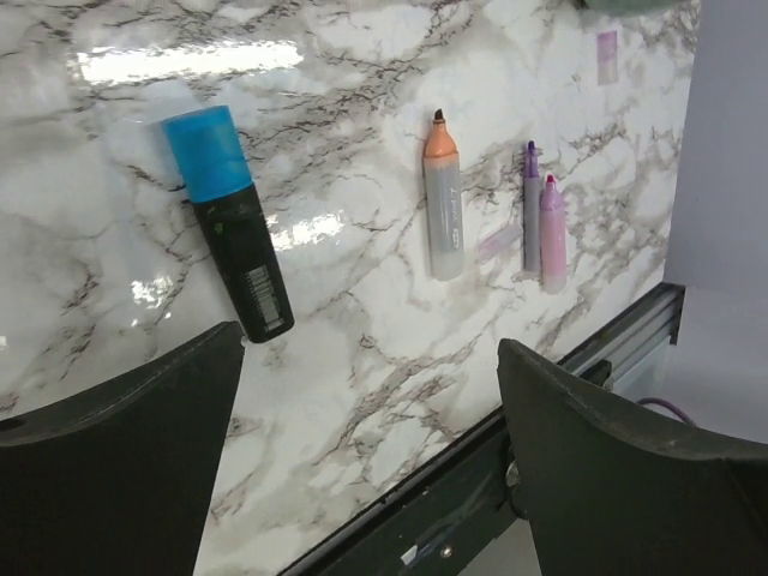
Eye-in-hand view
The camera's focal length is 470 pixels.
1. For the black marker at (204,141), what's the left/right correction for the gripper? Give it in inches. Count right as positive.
-2.5
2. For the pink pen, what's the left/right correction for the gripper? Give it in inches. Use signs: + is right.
5.3
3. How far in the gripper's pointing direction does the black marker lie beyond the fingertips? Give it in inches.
3.2
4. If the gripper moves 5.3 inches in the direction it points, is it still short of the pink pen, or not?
Yes.
